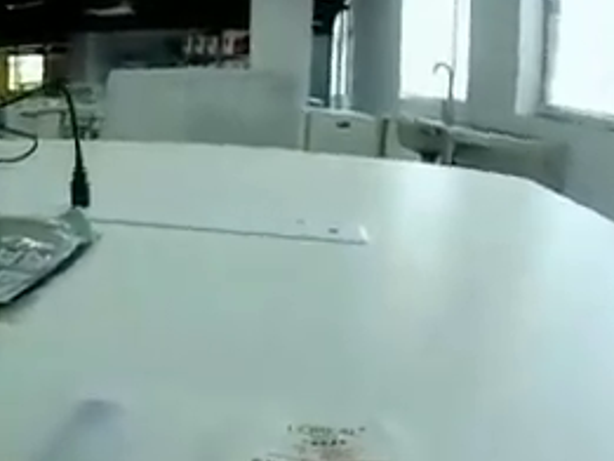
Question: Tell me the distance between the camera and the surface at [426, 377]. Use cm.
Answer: about 21.6cm

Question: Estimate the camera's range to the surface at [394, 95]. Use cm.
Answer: about 405.1cm

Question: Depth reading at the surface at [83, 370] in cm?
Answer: about 18.5cm

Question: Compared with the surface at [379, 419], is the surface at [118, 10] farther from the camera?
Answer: yes

